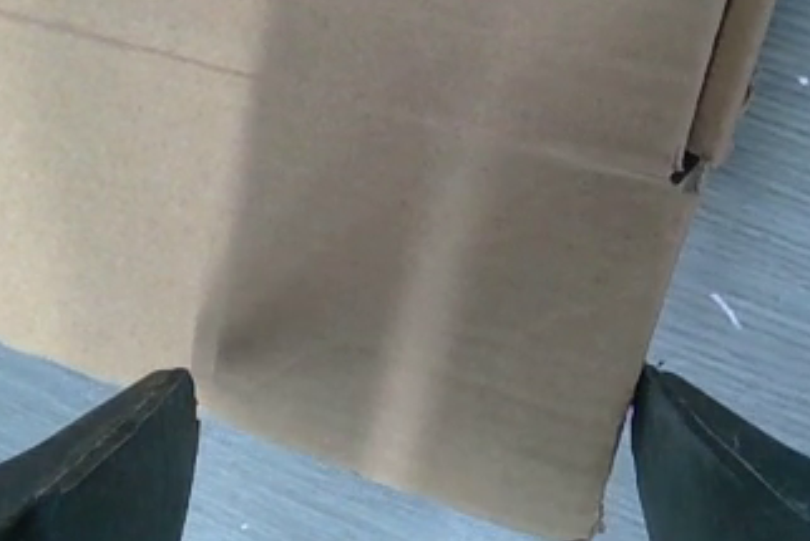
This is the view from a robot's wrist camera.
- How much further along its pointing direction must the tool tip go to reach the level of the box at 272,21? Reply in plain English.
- Along where the gripper points, the separation between its tips and the box at 272,21 is 3.0 cm.
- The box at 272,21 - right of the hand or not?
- nope
